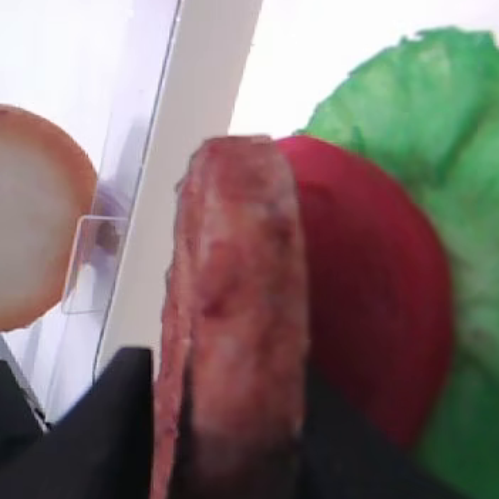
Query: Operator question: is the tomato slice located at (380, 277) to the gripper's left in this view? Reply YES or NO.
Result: NO.
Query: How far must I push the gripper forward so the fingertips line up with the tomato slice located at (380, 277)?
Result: Approximately 2.0 cm.
